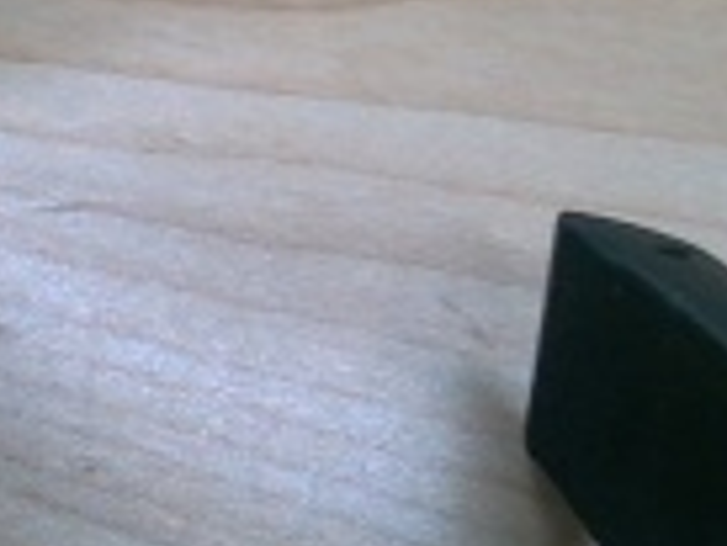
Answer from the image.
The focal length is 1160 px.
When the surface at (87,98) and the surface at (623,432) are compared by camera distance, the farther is the surface at (87,98).
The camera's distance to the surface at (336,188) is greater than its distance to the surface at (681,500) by 1.6 in.
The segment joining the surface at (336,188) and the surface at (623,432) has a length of 1.8 in.
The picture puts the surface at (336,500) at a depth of 4.2 in.
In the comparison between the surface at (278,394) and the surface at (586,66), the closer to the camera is the surface at (278,394).
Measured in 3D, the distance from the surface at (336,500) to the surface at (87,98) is 2.0 in.
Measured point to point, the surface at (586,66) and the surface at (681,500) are 2.6 in apart.
